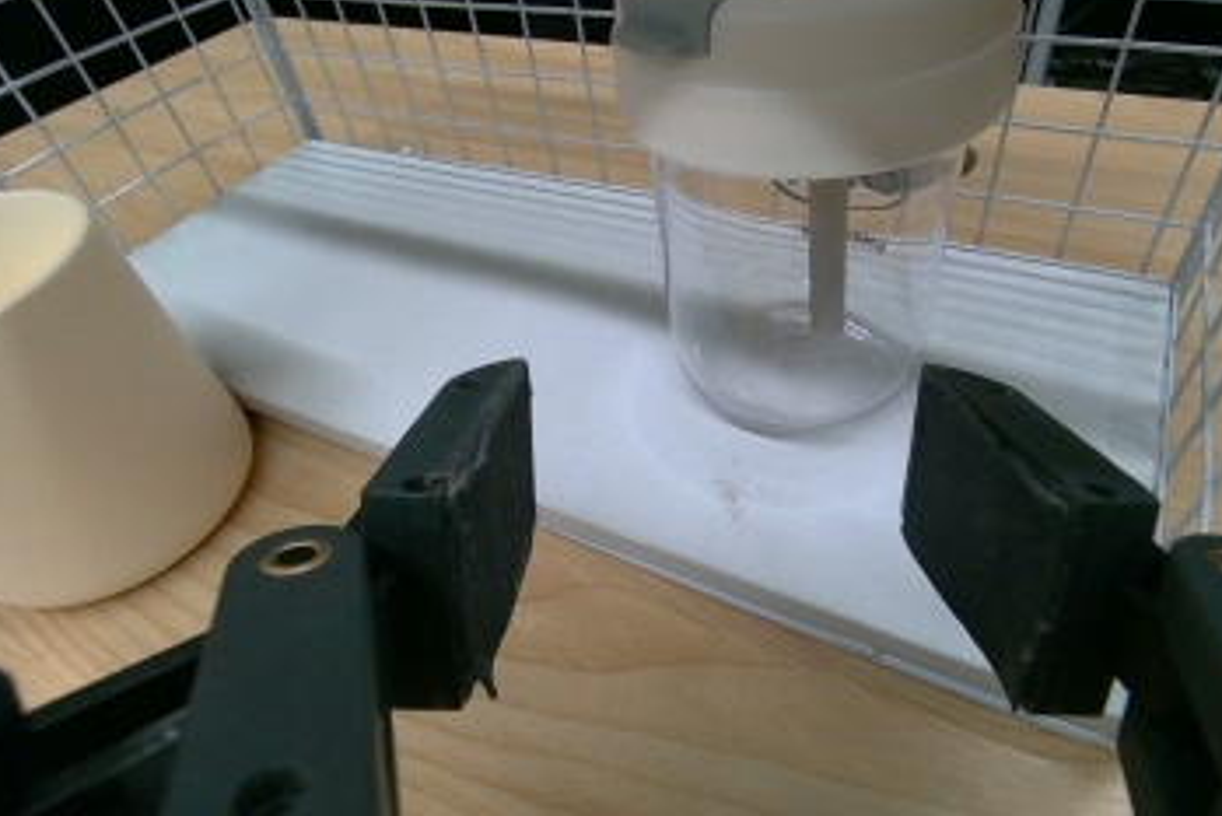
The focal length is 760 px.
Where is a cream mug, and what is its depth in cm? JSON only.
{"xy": [82, 418], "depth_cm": 18.8}
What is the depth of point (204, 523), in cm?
22.5
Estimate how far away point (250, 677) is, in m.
0.05
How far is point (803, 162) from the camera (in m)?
0.14
